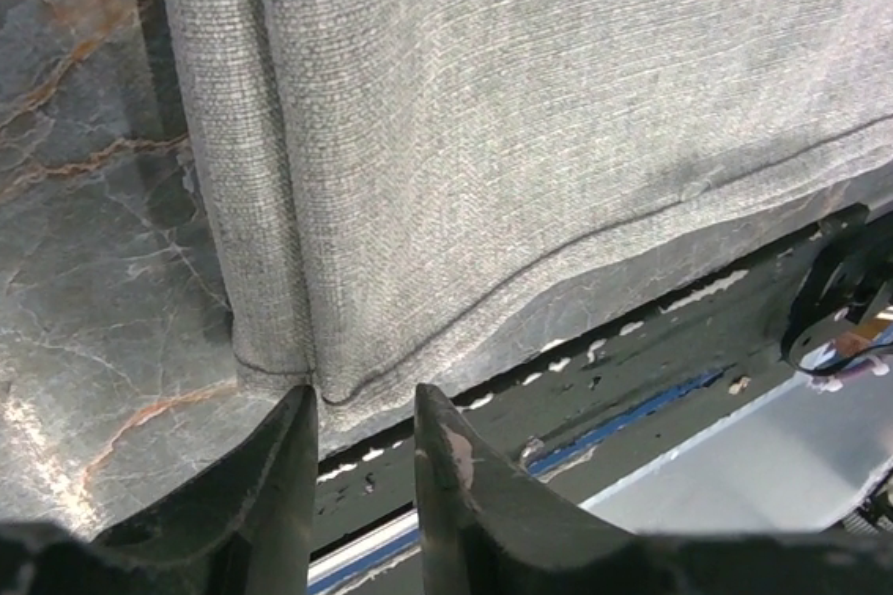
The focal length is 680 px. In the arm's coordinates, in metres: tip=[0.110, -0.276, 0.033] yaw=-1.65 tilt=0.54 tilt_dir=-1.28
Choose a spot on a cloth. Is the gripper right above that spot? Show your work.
Cloth: pixel (487, 107)
Spot straight below the gripper: (337, 367)
Offset right in the image: about 0.042 m
Offset up in the image: about 0.049 m
Image right, in the arm's axes = (cos(yaw), sin(yaw)) = (cos(-1.65), sin(-1.65)) = (-0.079, -0.997)
Image up, in the arm's axes = (-sin(yaw), cos(yaw)) = (0.997, -0.079)
Move = offset right * image right + offset up * image up = 0.042 * (-0.079, -0.997) + 0.049 * (0.997, -0.079) = (0.046, -0.046) m
Target = tip + move = (0.110, -0.276) + (0.046, -0.046) = (0.156, -0.322) m
Length of the move = sqrt(0.046^2 + (-0.046)^2) = 0.065 m
Lined up (within 0.02 m)? 0.065 >= 0.02, so no
